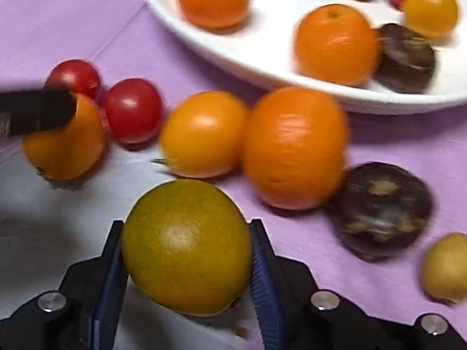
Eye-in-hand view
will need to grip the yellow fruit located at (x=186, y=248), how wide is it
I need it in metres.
The real width of the yellow fruit located at (x=186, y=248) is roughly 0.039 m.

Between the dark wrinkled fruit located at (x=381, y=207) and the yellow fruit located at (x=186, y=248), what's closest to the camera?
Between the yellow fruit located at (x=186, y=248) and the dark wrinkled fruit located at (x=381, y=207), the nearer to the camera turns out to be the yellow fruit.

